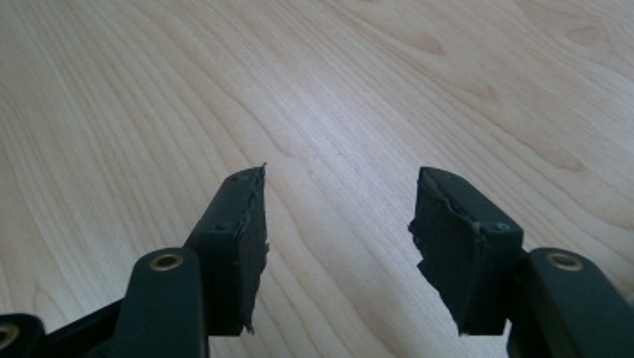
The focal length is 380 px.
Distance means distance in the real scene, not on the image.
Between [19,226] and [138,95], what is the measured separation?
0.285 feet

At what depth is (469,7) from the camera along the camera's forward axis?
0.199 meters

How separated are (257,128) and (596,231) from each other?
0.503 feet

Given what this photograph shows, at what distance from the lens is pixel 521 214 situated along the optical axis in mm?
157

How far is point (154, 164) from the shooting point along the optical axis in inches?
7.25

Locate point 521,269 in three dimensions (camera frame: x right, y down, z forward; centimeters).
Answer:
(3.9, 1.7, 7.2)

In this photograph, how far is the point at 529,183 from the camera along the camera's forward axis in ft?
0.529

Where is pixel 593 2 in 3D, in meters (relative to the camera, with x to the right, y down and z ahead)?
(0.142, -0.091, 0.192)

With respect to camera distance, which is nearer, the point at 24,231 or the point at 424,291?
the point at 424,291

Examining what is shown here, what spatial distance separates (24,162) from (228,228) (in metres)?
0.187

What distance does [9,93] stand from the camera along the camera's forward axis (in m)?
0.212

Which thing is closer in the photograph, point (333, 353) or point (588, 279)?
point (588, 279)

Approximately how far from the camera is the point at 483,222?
0.240ft

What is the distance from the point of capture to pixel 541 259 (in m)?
0.069

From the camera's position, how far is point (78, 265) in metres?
0.169

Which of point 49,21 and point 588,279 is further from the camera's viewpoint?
point 49,21

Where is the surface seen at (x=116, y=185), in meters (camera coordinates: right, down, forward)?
(-0.099, 0.003, 0.182)

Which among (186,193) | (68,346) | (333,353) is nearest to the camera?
(68,346)

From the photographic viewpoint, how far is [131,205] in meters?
0.177

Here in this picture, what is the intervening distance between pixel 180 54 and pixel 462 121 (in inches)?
6.11

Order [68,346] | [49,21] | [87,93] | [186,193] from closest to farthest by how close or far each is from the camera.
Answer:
[68,346] → [186,193] → [87,93] → [49,21]

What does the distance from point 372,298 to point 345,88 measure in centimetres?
10.1

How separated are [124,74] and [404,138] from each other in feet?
0.515
